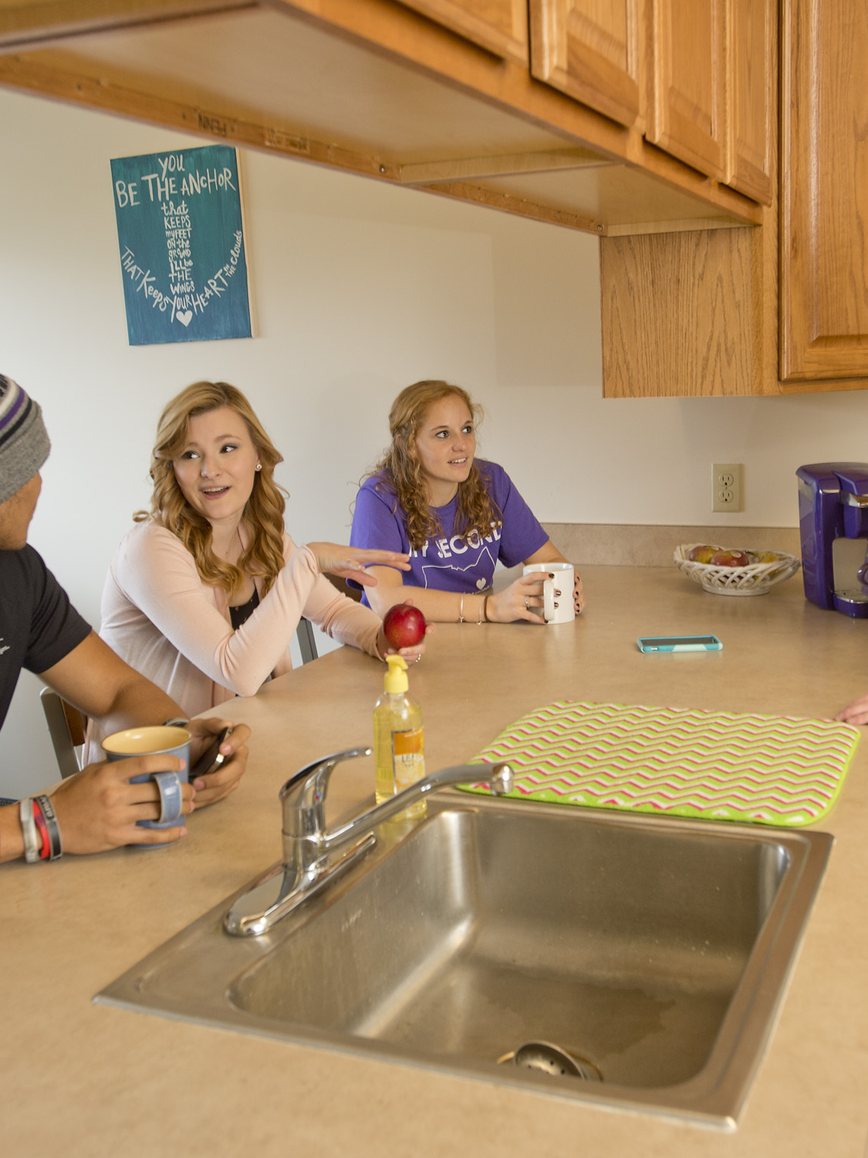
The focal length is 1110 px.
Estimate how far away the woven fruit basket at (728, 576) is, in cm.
239.8
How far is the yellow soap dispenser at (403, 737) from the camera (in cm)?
129.3
